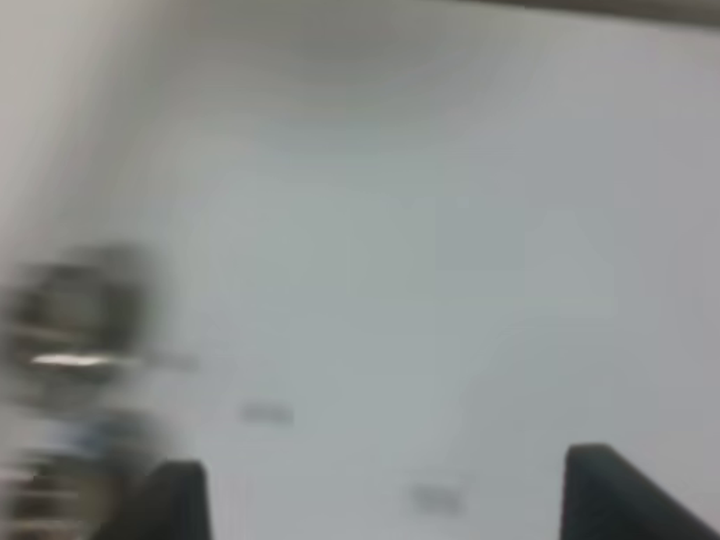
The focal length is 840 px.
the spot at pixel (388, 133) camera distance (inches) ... 15.5
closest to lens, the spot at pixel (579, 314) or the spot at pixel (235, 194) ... spot at pixel (579, 314)
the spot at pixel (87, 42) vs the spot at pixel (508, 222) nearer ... spot at pixel (508, 222)
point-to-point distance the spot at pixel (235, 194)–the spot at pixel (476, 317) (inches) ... 6.3
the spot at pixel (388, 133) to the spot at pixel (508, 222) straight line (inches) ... 3.2
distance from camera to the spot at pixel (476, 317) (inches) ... 13.4
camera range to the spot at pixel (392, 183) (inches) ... 15.1
